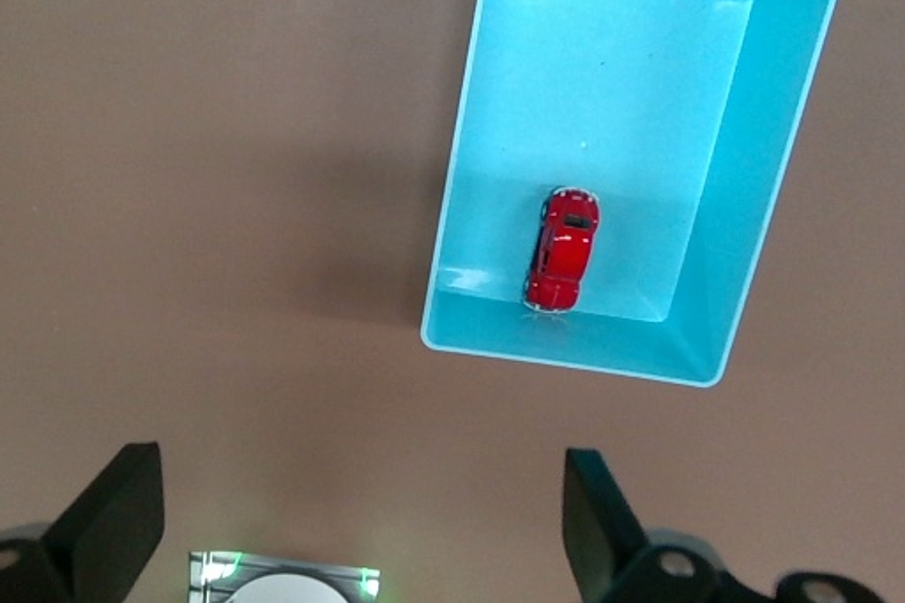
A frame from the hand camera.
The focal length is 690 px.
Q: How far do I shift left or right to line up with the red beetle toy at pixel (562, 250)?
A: Right 13.9cm.
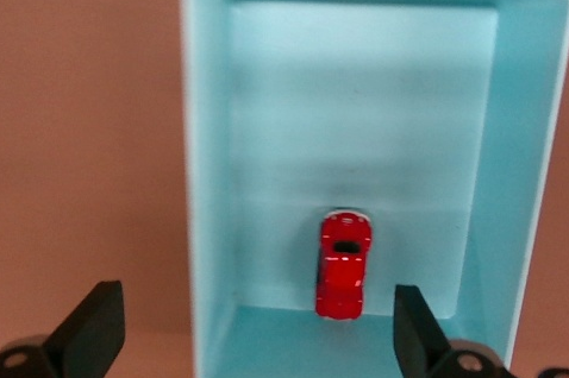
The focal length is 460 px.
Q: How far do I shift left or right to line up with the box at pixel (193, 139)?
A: Left 5.7cm.
